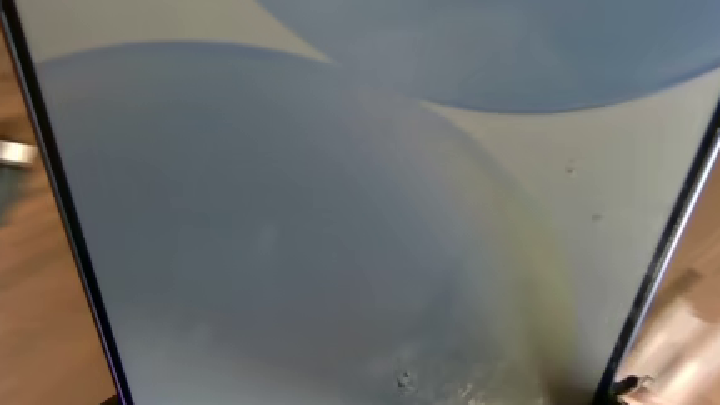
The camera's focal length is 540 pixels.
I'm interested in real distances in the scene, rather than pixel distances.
I want to know how far the point at column 100, row 212 is from the point at column 155, row 265.

Approximately 1.0 centimeters

How far is the point at column 600, row 214 from where the picture was taken?

Approximately 6.8 centimeters

How far back from the lens is the point at column 100, row 212?

Approximately 6.4 centimeters

What depth would a depth sensor at the camera report for the point at column 385, row 274?

Approximately 7.1 centimeters

